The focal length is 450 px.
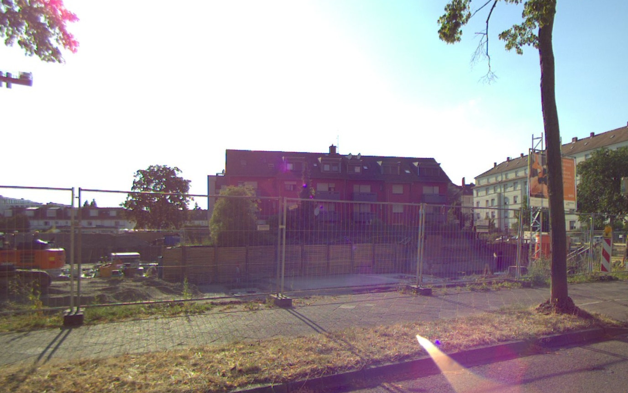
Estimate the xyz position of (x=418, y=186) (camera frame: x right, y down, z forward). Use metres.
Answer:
(16.26, -1.49, 69.04)

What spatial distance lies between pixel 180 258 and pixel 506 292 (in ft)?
118

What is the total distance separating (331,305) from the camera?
26.4 ft

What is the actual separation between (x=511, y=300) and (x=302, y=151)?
6236 centimetres

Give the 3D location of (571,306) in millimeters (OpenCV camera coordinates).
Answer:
(4419, 1799, 7377)

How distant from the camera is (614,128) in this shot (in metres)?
76.9

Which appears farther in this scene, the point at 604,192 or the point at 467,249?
the point at 467,249

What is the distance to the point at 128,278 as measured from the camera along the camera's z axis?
3378cm

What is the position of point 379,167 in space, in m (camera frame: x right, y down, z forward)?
(10.02, -4.33, 68.62)

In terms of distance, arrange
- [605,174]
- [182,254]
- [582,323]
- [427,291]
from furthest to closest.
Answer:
1. [605,174]
2. [182,254]
3. [427,291]
4. [582,323]

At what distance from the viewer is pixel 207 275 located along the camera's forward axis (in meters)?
42.4

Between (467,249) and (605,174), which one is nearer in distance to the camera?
(605,174)

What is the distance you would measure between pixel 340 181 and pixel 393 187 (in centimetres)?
826

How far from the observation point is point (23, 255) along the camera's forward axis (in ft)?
89.9

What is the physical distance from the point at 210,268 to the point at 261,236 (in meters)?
6.38

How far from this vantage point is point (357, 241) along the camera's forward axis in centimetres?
5014

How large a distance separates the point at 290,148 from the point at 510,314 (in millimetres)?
64250

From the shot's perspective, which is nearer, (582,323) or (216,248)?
(582,323)

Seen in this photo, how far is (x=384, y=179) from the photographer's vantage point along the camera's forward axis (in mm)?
67100

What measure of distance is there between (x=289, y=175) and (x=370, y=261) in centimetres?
1889

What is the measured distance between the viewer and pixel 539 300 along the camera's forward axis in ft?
25.2

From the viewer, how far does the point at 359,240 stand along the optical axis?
50279 mm

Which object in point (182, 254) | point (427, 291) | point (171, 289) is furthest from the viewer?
point (182, 254)
